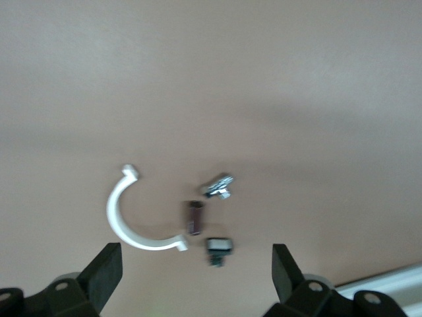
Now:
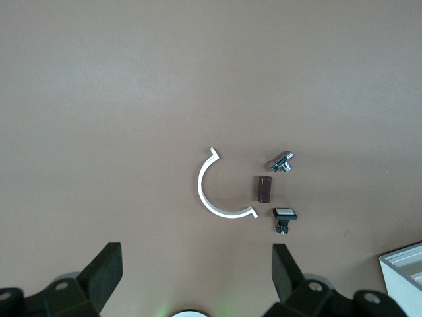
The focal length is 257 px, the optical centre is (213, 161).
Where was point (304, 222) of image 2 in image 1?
[243, 253]
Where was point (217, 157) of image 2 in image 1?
[136, 177]
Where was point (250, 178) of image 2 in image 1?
[179, 203]
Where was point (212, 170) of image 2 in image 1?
[131, 191]
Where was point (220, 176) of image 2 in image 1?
[141, 199]
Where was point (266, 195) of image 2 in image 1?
[195, 225]
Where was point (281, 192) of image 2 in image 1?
[217, 220]
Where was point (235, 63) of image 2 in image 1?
[158, 55]
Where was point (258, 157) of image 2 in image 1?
[190, 178]
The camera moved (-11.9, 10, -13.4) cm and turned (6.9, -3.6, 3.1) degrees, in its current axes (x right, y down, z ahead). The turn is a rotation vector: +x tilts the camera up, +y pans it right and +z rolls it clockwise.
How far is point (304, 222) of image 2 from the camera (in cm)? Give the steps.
In image 1: (243, 253)
Lens distortion: small
Corrected for the turn = (243, 253) rotated by (-6.9, 3.6, -3.1) degrees = (268, 288)
Shift in y = 288 - 222 = 66 px
Pixels from centre = 288 - 161 = 127 px
Depth = (focal length · move down - pixels from centre · move ahead) / shift = (257 · 10 - 127 · (-13.4)) / 66 = (2570 - (-1701.8)) / 66 = 4271.8 / 66 = 64.7 cm
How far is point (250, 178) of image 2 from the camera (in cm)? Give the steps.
In image 1: (179, 203)
Lens distortion: small
Corrected for the turn = (179, 203) rotated by (-6.9, 3.6, -3.1) degrees = (198, 237)
Shift in y = 237 - 178 = 59 px
Pixels from centre = 237 - 161 = 76 px
Depth = (focal length · move down - pixels from centre · move ahead) / shift = (257 · 10 - 76 · (-13.4)) / 59 = (2570 - (-1018.4)) / 59 = 3588.4 / 59 = 60.8 cm
